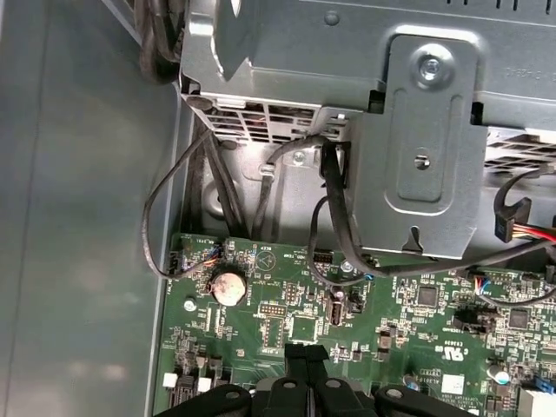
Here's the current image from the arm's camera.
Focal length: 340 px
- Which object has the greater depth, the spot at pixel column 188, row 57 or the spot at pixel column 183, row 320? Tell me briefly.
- The spot at pixel column 183, row 320 is more distant.
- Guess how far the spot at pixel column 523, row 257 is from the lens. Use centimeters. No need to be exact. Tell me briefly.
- Roughly 22 cm from the viewpoint.
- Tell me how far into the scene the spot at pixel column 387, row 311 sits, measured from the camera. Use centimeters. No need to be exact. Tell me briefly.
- Around 21 cm.
